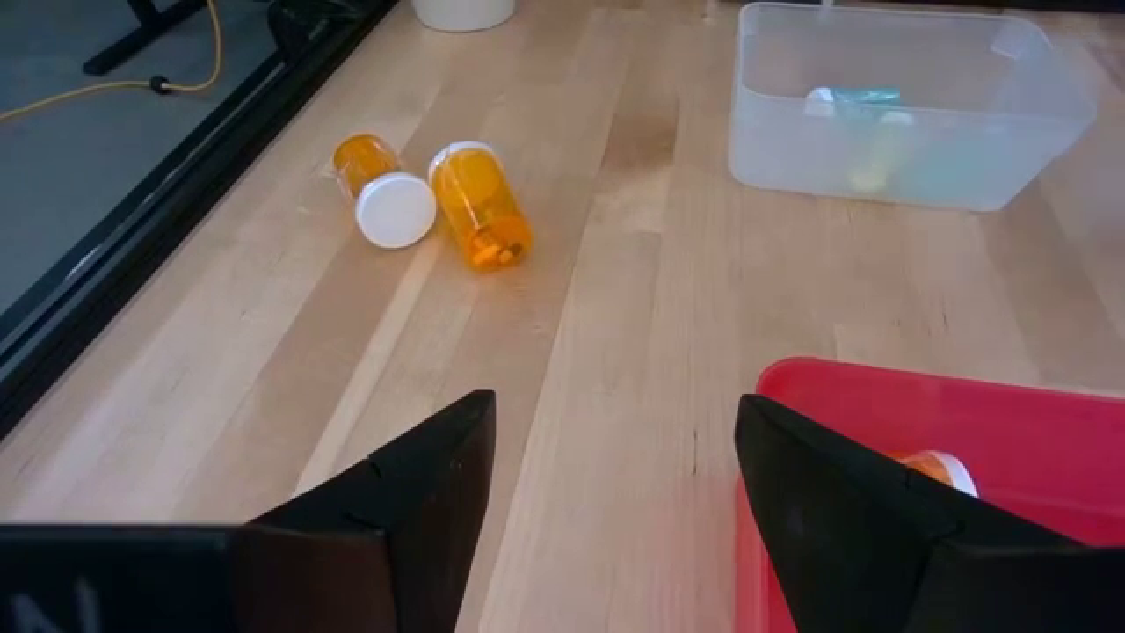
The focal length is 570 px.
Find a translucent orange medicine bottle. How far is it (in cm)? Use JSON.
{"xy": [479, 204], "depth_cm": 31.4}
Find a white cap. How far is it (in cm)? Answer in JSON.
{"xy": [396, 204], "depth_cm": 31.9}
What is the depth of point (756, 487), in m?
0.096
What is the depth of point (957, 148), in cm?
31.8
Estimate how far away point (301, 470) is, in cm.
25.1
